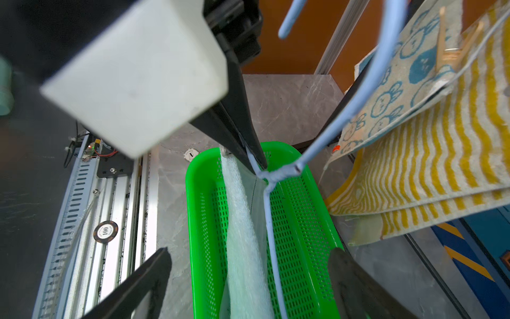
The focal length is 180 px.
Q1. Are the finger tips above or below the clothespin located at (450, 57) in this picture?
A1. below

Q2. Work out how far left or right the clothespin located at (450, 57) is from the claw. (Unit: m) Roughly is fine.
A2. 0.22 to the right

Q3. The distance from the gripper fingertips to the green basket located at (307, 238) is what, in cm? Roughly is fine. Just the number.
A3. 34

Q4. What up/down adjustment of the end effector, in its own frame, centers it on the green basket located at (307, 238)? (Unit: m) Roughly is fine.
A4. 0.24 down

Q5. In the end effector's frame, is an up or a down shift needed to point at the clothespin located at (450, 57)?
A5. up

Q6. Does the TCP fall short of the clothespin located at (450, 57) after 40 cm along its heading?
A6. nope

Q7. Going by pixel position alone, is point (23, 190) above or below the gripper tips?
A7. above

